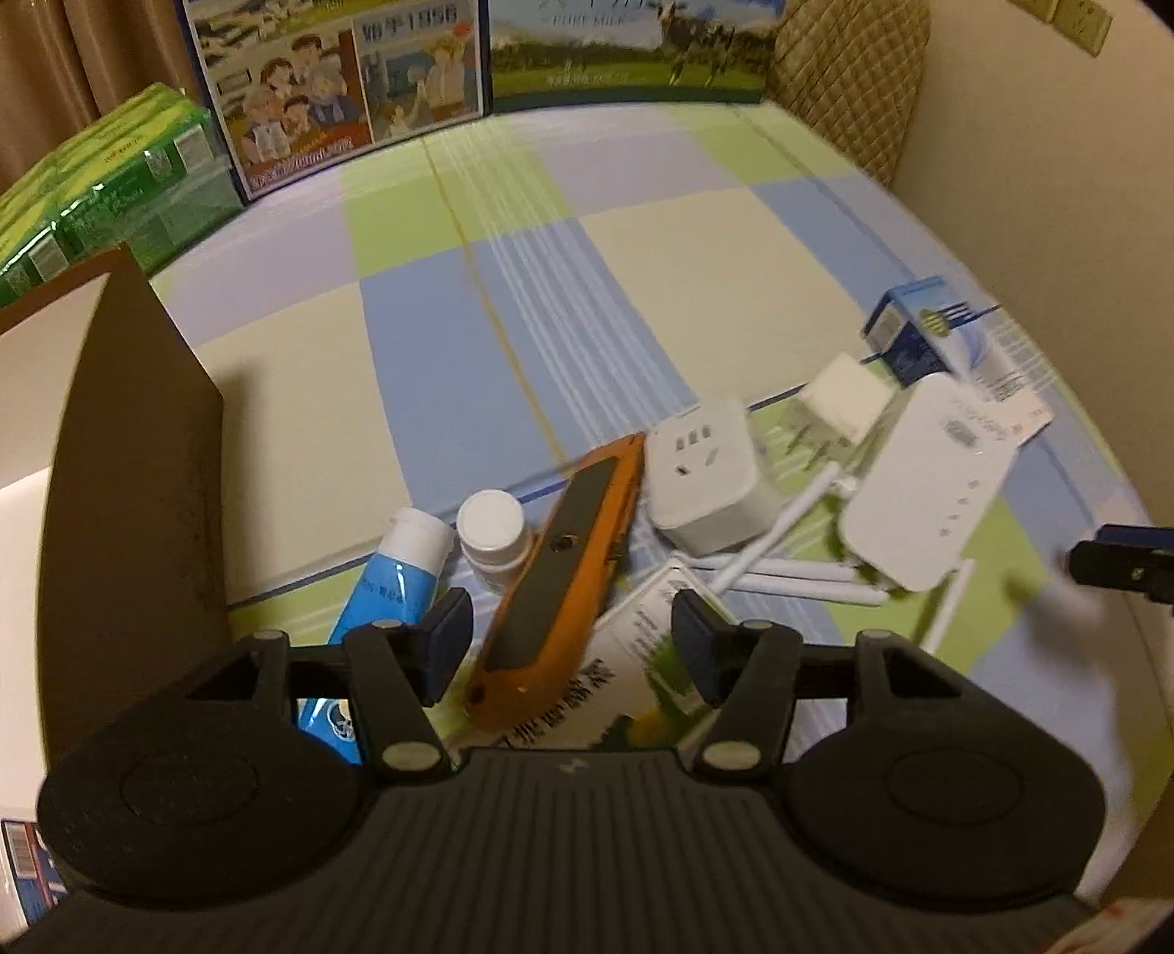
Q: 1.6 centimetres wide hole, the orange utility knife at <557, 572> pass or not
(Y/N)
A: N
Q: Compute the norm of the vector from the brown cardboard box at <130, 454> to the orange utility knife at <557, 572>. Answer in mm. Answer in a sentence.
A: In the real scene, the brown cardboard box at <130, 454> and the orange utility knife at <557, 572> are separated by 168 millimetres, point to point.
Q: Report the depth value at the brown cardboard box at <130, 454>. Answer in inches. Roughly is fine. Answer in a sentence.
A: The estimated depth of the brown cardboard box at <130, 454> from the camera is 6 inches.
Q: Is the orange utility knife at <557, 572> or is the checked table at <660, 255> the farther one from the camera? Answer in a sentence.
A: When the orange utility knife at <557, 572> and the checked table at <660, 255> are compared by camera distance, the farther is the checked table.
